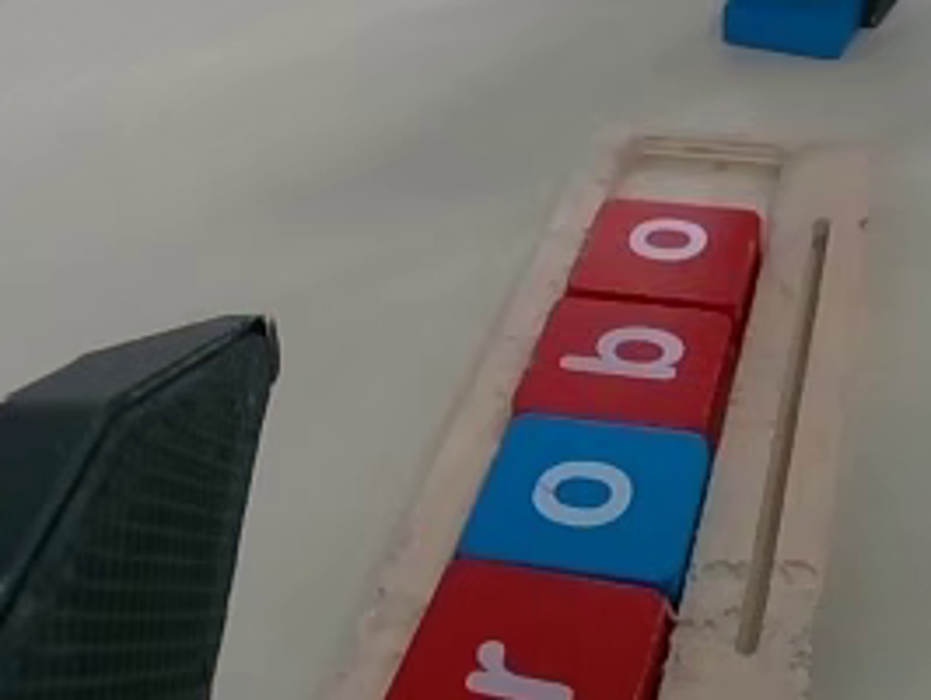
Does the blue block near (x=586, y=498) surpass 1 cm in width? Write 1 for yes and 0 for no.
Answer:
1
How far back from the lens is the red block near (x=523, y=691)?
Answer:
16.2 cm
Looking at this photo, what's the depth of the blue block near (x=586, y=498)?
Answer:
19.0 cm
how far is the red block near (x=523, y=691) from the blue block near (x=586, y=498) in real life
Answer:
3.4 cm
